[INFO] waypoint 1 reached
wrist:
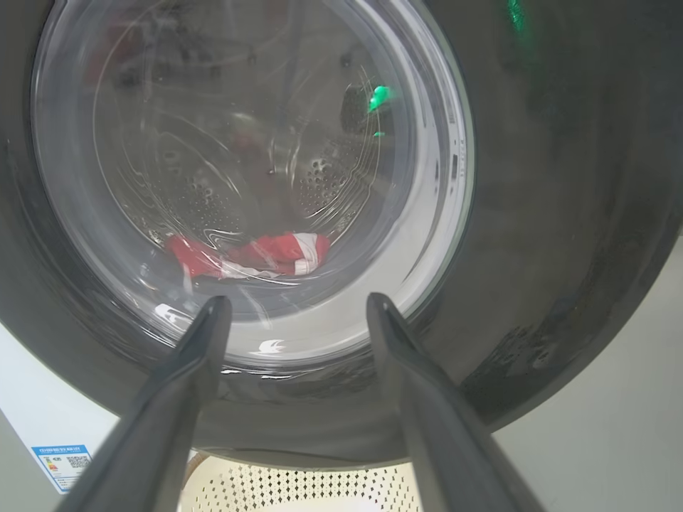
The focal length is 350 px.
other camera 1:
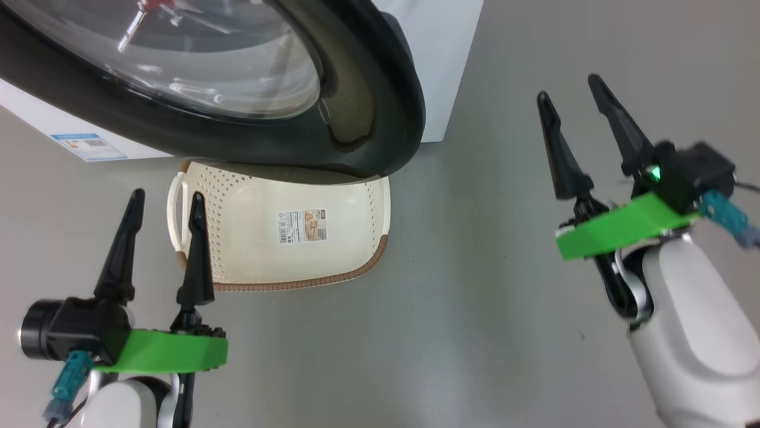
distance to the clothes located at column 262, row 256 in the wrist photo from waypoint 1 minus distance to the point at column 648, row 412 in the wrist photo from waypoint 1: -312 mm
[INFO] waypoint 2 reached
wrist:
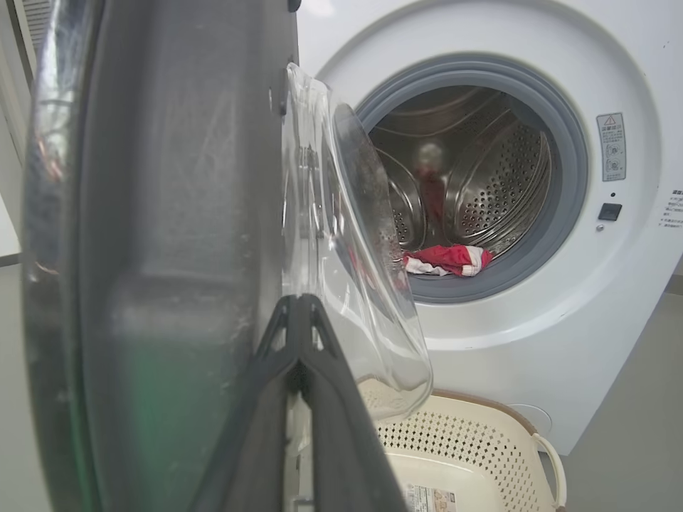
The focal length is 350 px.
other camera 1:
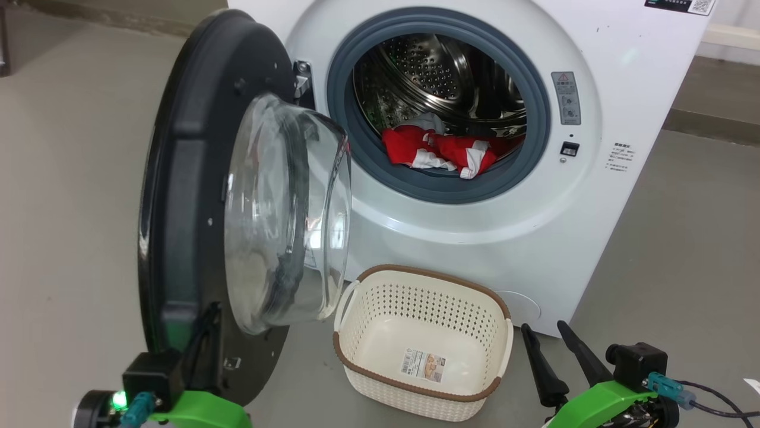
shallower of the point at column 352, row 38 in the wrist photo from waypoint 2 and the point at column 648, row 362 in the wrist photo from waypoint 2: the point at column 352, row 38 in the wrist photo from waypoint 2
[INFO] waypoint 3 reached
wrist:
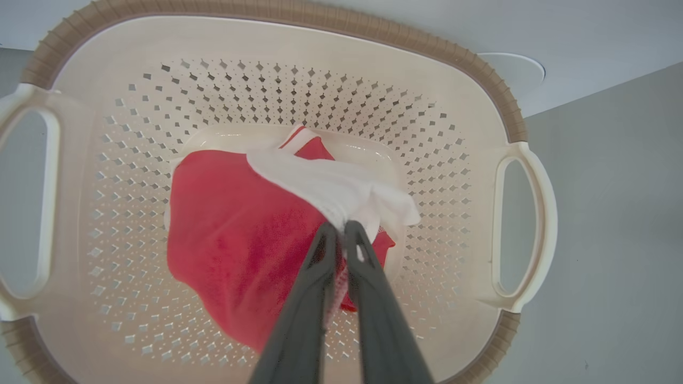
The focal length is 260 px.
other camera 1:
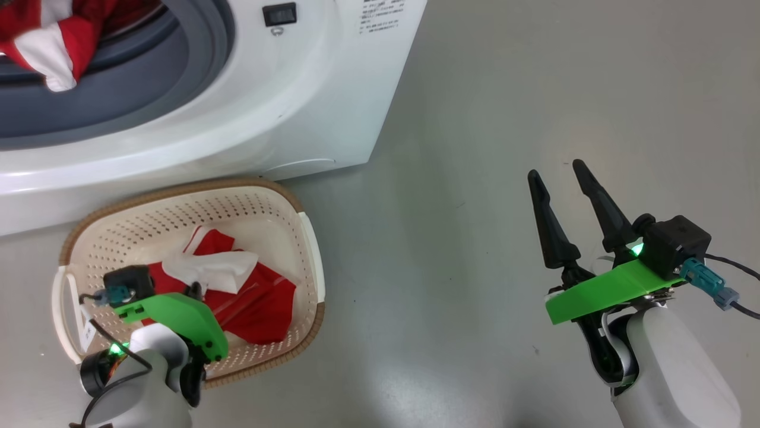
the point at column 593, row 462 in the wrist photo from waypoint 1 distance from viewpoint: 596 mm
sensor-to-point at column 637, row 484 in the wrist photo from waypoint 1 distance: 567 mm
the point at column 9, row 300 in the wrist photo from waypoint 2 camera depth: 995 mm
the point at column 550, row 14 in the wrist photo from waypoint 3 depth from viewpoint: 168 mm
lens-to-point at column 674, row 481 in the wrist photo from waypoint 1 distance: 576 mm
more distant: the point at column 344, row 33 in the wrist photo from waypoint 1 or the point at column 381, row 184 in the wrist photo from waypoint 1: the point at column 381, row 184 in the wrist photo from waypoint 1
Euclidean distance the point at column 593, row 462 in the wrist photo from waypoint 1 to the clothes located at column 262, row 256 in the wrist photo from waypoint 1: 651 mm
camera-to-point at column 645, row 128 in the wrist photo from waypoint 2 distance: 437 mm
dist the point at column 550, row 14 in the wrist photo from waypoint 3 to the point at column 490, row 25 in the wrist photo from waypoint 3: 38 mm
